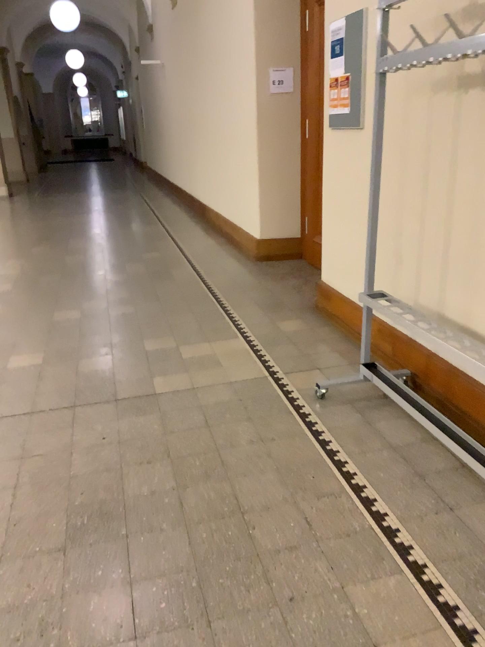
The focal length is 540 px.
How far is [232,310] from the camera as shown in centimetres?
389

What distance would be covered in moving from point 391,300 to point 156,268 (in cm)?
275

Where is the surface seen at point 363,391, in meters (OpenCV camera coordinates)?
(0.61, 0.37, 2.69)

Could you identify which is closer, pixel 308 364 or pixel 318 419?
pixel 318 419

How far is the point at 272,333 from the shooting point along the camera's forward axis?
11.4ft

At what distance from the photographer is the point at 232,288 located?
4.40m

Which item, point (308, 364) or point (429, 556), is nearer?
point (429, 556)

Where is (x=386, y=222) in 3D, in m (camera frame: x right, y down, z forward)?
(0.75, -0.49, 2.79)

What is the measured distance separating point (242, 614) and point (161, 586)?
0.26 m

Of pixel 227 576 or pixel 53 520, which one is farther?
pixel 53 520

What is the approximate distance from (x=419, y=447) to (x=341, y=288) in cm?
160

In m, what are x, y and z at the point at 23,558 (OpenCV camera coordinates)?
(-0.70, 0.77, 1.72)

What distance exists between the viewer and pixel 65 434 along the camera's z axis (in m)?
2.40

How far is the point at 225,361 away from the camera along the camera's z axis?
3.09 metres

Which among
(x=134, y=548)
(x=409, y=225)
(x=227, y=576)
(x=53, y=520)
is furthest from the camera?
(x=409, y=225)

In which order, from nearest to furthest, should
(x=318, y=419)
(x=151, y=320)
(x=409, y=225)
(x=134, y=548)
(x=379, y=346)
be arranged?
(x=134, y=548)
(x=318, y=419)
(x=409, y=225)
(x=379, y=346)
(x=151, y=320)

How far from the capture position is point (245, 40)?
4.78 meters

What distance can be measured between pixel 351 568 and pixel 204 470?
2.30ft

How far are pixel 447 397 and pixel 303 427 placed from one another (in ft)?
2.25

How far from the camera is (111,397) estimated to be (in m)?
2.72

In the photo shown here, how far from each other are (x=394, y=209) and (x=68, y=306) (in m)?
2.54

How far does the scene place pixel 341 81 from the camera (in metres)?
3.18

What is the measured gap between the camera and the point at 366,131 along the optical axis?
2832 mm
